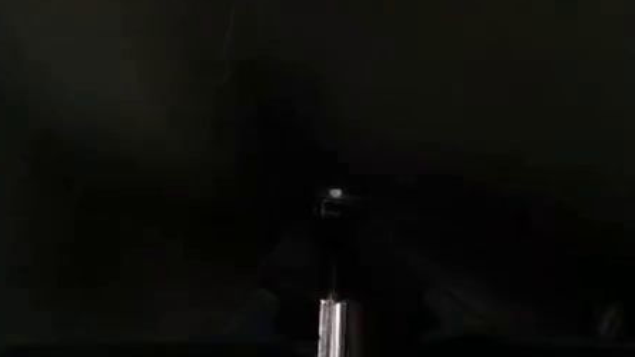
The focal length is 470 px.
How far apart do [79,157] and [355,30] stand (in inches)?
2.90

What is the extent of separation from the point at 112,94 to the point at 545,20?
0.108 metres

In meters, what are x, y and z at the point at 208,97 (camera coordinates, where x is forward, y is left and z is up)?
(0.111, 0.027, 0.020)

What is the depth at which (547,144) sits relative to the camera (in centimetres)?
12.6

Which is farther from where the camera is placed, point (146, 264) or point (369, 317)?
point (146, 264)

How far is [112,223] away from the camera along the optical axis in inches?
4.44

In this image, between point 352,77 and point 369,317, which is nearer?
point 369,317

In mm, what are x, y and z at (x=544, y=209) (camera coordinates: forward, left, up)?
(128, -60, -8)

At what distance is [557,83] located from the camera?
0.122m

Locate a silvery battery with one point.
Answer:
[328, 332]

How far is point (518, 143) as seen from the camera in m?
0.125

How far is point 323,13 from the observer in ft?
0.365

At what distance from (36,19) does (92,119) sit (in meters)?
0.026

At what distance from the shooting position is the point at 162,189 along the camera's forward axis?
0.371 ft

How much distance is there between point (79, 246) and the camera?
0.112 meters

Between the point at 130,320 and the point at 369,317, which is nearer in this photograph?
the point at 369,317

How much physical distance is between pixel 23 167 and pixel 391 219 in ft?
0.300

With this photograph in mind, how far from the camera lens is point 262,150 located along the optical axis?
0.115 metres
